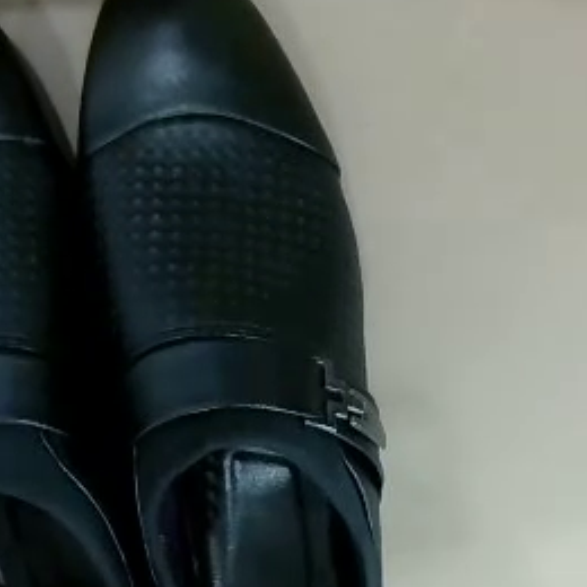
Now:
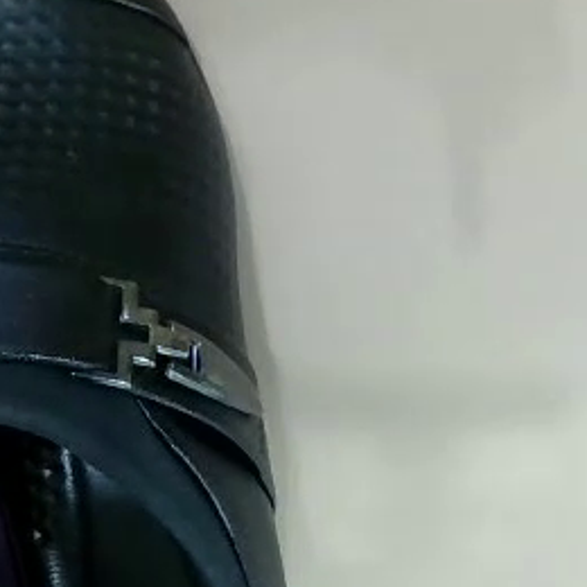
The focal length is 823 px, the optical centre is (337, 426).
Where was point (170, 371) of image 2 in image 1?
[352, 421]
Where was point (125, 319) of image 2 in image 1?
[328, 386]
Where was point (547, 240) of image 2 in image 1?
[561, 335]
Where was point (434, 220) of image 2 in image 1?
[486, 315]
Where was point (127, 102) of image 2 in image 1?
[314, 227]
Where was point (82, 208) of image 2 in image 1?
[292, 305]
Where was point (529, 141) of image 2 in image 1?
[557, 264]
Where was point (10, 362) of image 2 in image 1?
[265, 411]
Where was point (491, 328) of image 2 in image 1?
[516, 394]
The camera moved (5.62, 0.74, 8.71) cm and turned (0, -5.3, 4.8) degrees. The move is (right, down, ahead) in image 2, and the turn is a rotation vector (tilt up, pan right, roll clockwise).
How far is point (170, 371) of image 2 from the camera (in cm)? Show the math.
In image 1: (352, 421)
Lens distortion: small
Without the rotation = (352, 421) rotated by (0, 5.3, -4.8) degrees = (428, 417)
Shift in x = 428 - 170 = 258 px
Pixels from centre = 428 - 337 = 91 px
Depth = (focal length · move right - pixels from centre · move ahead) / shift = (823 · 5.62 - 91 · 8.71) / 258 = (4625.26 - 792.61) / 258 = 3832.65 / 258 = 14.9 cm
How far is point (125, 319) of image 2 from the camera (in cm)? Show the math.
In image 1: (328, 386)
Lens distortion: small
Without the rotation = (328, 386) rotated by (0, 5.3, -4.8) degrees = (401, 384)
Shift in x = 401 - 125 = 276 px
Pixels from centre = 401 - 337 = 64 px
Depth = (focal length · move right - pixels from centre · move ahead) / shift = (823 · 5.62 - 64 · 8.71) / 276 = (4625.26 - 557.44) / 276 = 4067.82 / 276 = 14.7 cm
